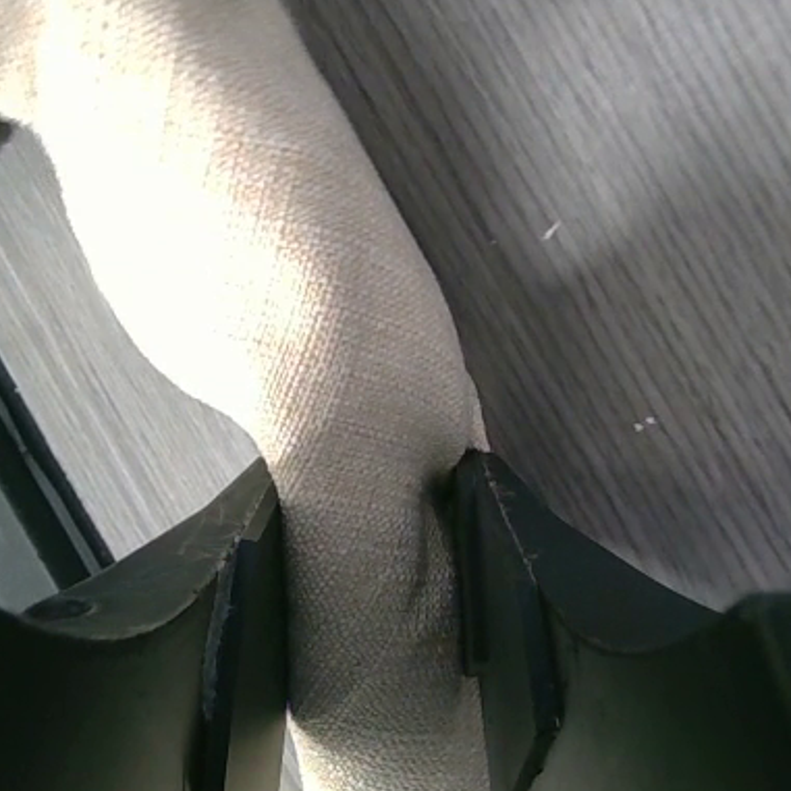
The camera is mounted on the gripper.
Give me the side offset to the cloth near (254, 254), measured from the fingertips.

1.7 centimeters to the left

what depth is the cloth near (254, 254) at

10.7 centimeters

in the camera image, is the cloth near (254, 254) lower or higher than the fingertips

higher

